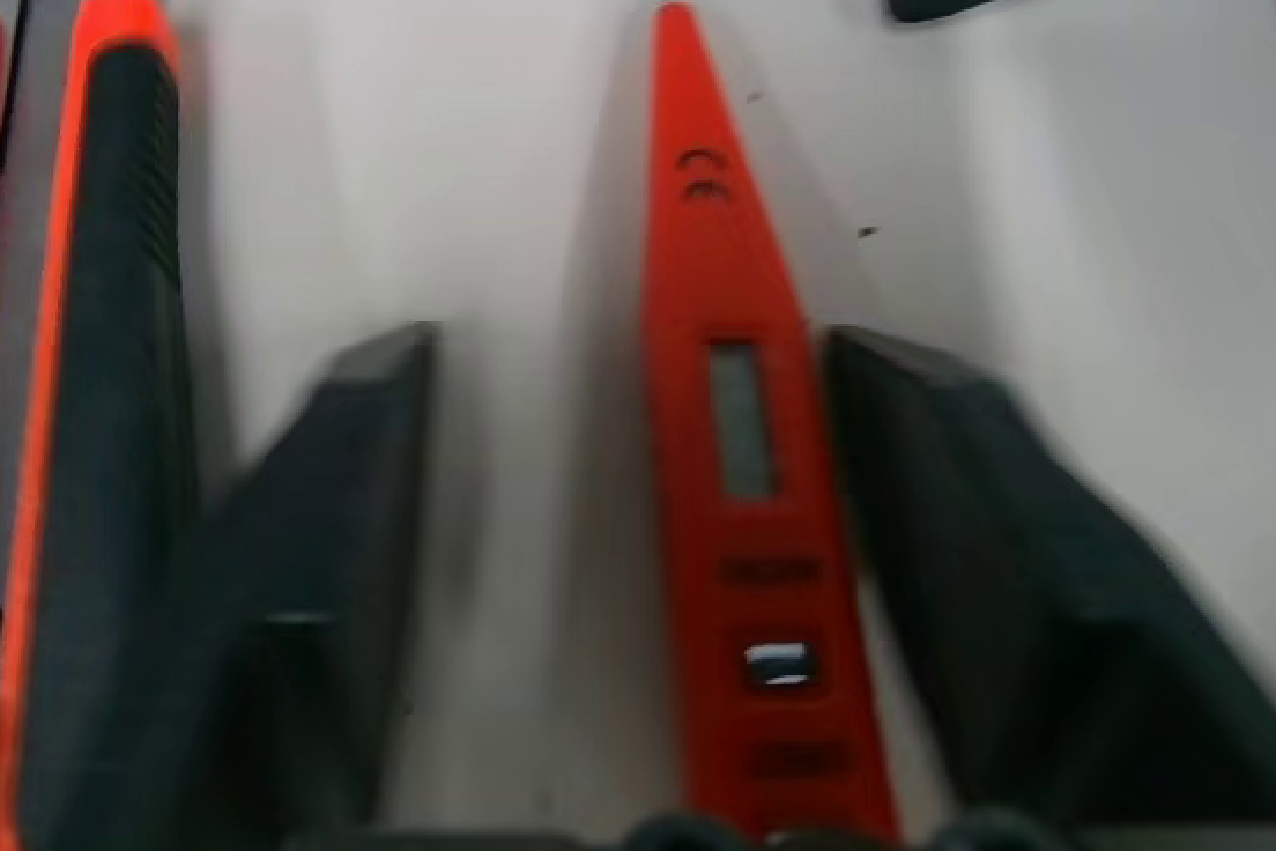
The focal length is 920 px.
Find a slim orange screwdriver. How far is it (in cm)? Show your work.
Position in the image: (729, 445)
Edges: (649, 403), (815, 374)
Size in the image = √((815 − 649)² + (403 − 374)²) = 169 px
Physical size ≈ 1.7 cm
Depth = focal length × physical size / size in the image = 920 × 1.7 / 169 = 9.3 cm
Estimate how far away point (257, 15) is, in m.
0.127
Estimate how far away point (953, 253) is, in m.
0.106
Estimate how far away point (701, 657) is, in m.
0.079
